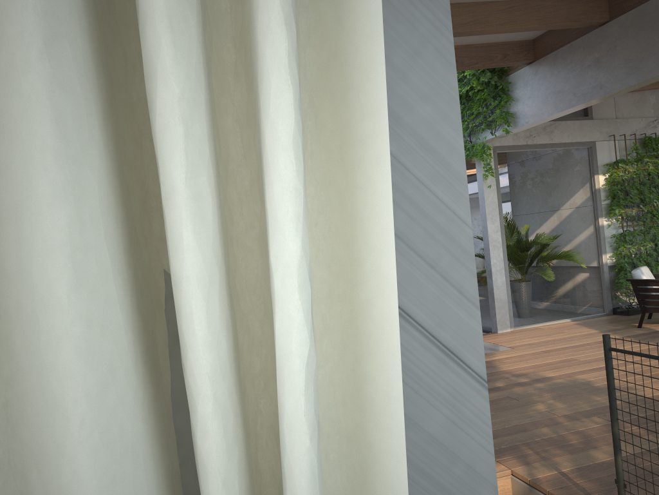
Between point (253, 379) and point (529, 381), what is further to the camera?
point (529, 381)

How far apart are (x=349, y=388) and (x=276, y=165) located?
273 mm

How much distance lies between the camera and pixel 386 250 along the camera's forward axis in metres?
0.60

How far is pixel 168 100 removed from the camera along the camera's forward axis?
52 cm

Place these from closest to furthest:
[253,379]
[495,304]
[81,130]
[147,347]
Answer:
[81,130], [147,347], [253,379], [495,304]

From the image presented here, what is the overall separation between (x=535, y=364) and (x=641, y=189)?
419 cm

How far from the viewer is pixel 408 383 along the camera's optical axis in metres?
0.76

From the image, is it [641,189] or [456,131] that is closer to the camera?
[456,131]

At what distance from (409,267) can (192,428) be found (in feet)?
1.14

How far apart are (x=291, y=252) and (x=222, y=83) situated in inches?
8.8

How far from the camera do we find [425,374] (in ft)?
2.52

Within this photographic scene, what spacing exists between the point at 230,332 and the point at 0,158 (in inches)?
10.3

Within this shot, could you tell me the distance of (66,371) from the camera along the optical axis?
0.49 metres

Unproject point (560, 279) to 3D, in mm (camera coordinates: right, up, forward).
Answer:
(3444, -474, 8496)

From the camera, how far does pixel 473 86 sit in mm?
7298

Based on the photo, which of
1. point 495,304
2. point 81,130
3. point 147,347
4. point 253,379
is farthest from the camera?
point 495,304

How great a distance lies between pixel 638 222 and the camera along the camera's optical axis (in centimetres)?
874

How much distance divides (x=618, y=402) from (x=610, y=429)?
66cm

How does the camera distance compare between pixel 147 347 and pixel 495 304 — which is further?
pixel 495 304

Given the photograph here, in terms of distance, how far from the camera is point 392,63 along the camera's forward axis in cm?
76

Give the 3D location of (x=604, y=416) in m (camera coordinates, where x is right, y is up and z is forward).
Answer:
(2.04, -1.25, 4.24)

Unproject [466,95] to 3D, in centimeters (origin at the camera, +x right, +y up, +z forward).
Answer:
(192, 213, 803)

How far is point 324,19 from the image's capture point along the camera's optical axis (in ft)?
2.13
